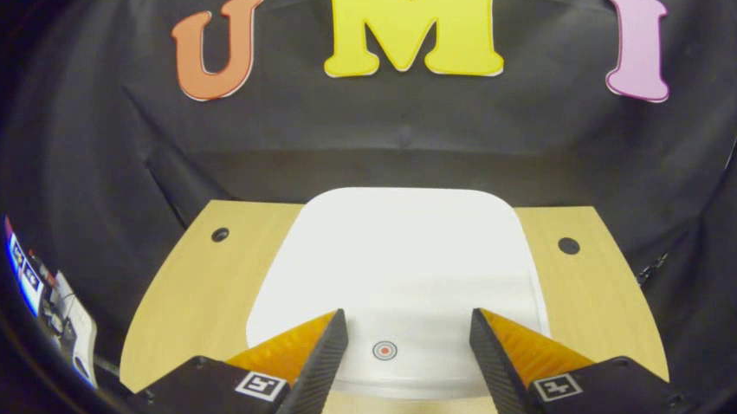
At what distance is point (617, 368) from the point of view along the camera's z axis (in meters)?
0.049

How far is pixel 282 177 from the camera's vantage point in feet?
2.327

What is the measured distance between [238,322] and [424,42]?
0.710 m

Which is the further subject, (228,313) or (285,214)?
(285,214)

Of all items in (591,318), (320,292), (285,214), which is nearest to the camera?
(320,292)

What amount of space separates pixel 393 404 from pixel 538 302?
0.318 meters

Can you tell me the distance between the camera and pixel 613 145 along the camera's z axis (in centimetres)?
42.3

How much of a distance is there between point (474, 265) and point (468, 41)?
1.502 feet

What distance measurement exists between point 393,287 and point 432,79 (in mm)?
455

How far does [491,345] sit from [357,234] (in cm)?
16.0

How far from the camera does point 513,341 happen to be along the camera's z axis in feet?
0.337

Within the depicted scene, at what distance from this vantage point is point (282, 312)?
0.184 meters

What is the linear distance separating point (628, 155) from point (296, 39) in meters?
0.803

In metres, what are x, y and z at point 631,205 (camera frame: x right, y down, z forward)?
(0.705, 0.003, 0.500)

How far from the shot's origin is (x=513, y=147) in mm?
515

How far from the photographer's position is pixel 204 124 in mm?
633

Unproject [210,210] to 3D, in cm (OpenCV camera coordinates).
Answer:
(-51.5, 1.8, 79.1)

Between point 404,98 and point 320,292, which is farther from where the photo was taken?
point 404,98

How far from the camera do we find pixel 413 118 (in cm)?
53.5

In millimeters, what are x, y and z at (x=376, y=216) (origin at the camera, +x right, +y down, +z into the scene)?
(7, 10, 259)

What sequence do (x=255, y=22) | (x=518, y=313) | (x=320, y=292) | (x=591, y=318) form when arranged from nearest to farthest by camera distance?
(x=518, y=313) → (x=320, y=292) → (x=591, y=318) → (x=255, y=22)

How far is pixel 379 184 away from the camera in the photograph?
665 mm

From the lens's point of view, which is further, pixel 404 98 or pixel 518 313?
pixel 404 98
